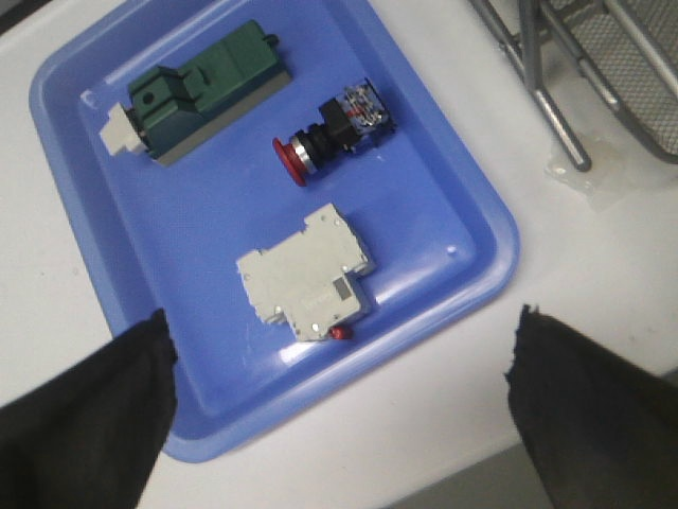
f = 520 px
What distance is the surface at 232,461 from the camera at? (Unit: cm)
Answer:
34.3 cm.
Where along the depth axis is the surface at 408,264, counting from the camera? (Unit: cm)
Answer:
33.5 cm.
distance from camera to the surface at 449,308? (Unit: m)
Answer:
0.296 m.
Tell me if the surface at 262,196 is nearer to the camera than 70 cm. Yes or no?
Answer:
Yes.
